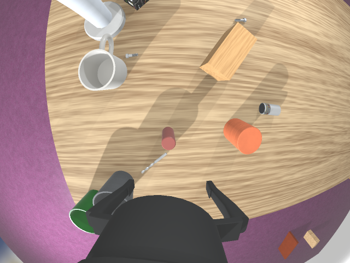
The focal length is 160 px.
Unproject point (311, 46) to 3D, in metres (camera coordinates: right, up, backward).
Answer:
(0.389, 0.245, -0.290)

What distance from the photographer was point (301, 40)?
0.937 feet

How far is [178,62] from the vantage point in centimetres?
29.9

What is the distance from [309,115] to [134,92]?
484mm

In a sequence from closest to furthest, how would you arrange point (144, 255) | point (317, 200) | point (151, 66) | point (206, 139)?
point (144, 255) < point (151, 66) < point (206, 139) < point (317, 200)

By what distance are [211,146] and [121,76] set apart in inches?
9.49

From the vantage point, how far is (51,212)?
119.5 cm

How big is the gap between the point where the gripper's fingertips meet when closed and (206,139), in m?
0.206

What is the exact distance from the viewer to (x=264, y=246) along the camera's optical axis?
1.569m

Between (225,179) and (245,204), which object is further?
(245,204)

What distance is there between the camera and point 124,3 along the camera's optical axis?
9.94 inches

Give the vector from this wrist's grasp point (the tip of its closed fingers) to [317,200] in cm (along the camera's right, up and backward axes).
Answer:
(199.2, -90.7, -126.1)

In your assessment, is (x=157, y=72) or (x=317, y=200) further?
(x=317, y=200)

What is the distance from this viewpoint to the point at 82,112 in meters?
0.315

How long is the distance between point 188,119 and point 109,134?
17.5 centimetres

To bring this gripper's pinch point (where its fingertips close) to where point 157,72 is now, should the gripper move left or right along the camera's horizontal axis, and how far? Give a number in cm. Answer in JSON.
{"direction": "left", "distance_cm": 3.0}

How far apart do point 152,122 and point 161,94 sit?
63 millimetres

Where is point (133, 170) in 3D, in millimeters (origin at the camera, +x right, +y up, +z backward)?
(-98, -91, -360)

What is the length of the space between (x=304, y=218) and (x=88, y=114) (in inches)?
105.98

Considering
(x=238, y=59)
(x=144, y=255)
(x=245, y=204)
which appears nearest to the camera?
(x=144, y=255)

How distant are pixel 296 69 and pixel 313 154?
0.296 metres

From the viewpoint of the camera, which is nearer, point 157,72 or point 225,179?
point 157,72

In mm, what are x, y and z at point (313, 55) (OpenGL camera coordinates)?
(401, 222, -298)

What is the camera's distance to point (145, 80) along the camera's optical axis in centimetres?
30.5

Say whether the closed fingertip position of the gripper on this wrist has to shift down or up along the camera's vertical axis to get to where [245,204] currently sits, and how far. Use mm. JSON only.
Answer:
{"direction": "down", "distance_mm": 165}

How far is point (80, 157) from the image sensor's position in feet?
1.129

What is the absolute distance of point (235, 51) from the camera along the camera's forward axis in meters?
0.233
